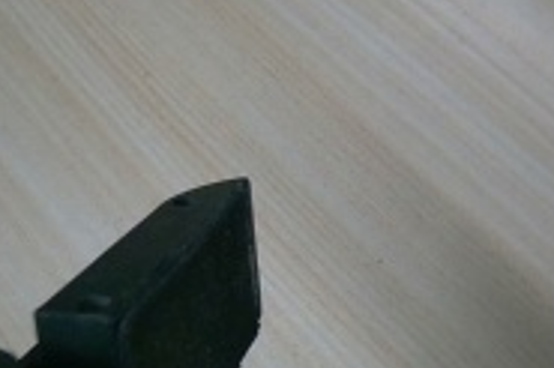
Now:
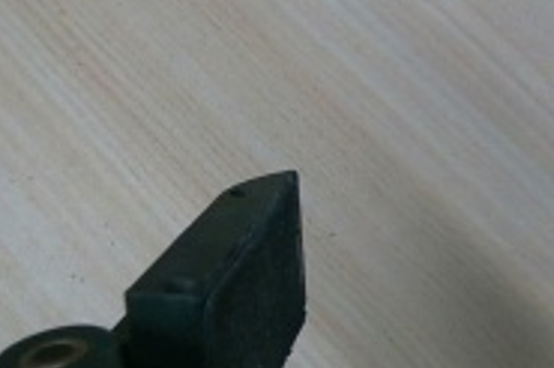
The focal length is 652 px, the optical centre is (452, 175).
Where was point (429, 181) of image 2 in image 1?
[469, 208]
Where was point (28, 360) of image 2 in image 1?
on the gripper
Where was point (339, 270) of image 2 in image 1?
[387, 294]
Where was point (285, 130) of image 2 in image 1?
[337, 167]
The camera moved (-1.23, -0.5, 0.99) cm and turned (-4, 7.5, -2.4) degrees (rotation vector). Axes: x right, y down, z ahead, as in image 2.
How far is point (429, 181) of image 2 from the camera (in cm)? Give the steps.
In image 1: (469, 208)
Lens distortion: small
Corrected for the turn = (469, 208) rotated by (4, -7.5, 2.4) degrees = (383, 161)
Shift in x = 383 - 429 = -46 px
Pixels from centre = 383 - 452 = -69 px
Depth = (focal length * move right - pixels from centre * move ahead) / shift = (652 * (-1.23) - (-69) * 0.99) / (-46) = (-801.96 - (-68.31)) / (-46) = -733.65 / (-46) = 15.9 cm
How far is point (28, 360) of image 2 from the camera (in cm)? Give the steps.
In image 1: it moves with the camera, so can't triangulate
Estimated depth: about 6.4 cm
